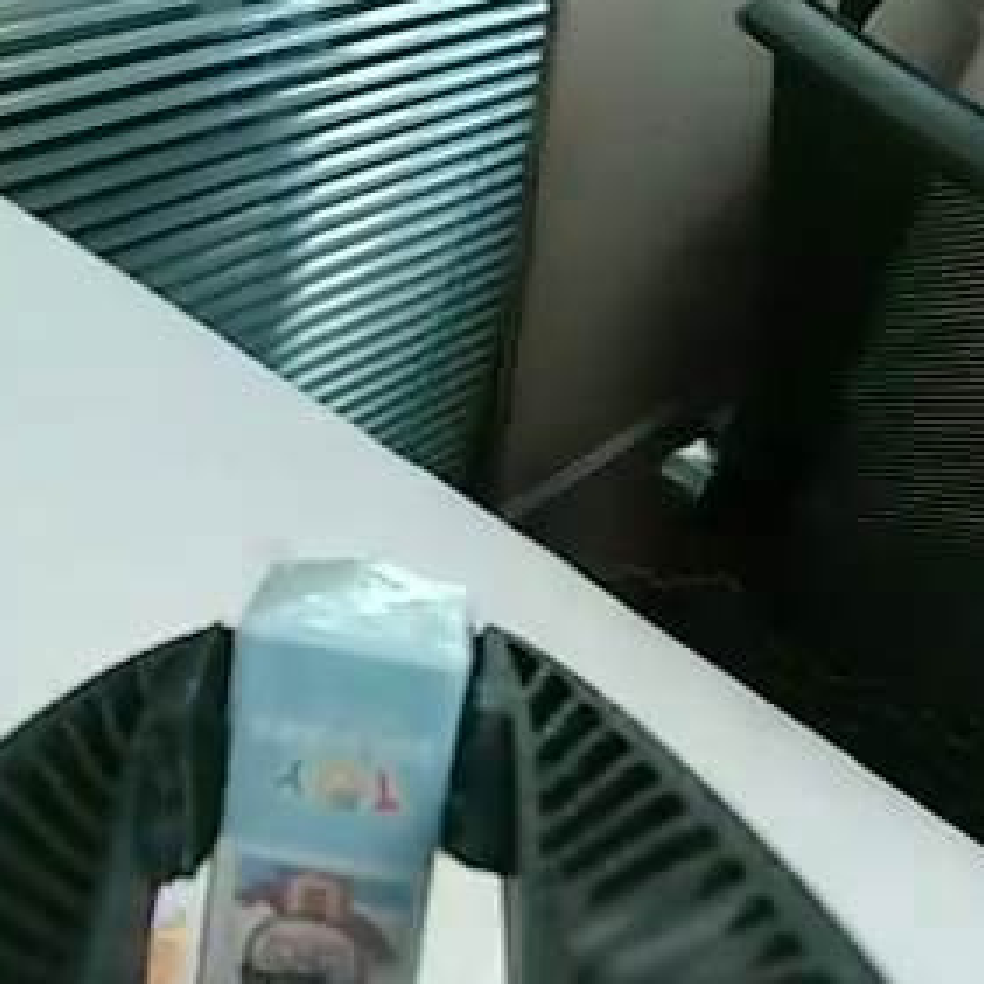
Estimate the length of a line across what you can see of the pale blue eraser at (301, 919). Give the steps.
Physical size: about 1.9 cm
Edges: (205, 904), (422, 939)
Size in the image = sqrt((422 - 205)^2 + (939 - 904)^2) = 220 px
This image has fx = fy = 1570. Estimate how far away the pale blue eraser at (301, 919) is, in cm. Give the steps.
Depth = focal length * physical size / size in the image = 1570 * 1.9 / 220 = 13.6 cm
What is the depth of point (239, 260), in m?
1.12
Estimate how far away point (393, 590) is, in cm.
13.6
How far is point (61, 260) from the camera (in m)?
0.71
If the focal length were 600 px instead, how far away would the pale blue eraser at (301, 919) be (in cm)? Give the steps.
Depth = focal length * physical size / size in the image = 600 * 1.9 / 220 = 5.2 cm
